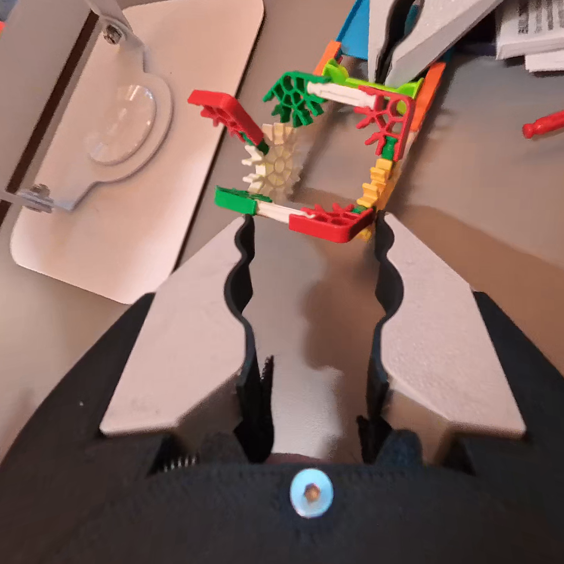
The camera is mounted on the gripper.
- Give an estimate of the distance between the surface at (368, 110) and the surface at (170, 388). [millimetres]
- approx. 121 mm
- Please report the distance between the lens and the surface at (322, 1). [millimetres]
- approx. 199 mm
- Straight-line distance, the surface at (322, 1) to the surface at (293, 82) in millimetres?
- approx. 99 mm
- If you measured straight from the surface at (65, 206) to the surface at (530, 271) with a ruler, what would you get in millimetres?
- approx. 283 mm
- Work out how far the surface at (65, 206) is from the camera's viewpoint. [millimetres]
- approx. 256 mm
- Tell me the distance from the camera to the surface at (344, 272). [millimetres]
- approx. 161 mm
